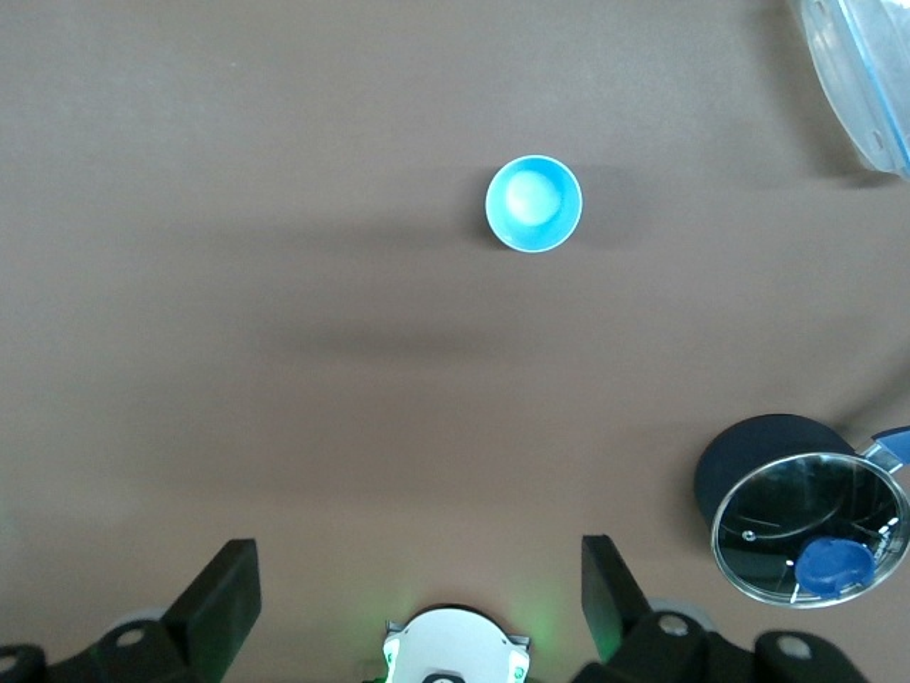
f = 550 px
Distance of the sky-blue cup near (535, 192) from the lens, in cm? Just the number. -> 49.5
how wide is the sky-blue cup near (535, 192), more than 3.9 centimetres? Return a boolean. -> true
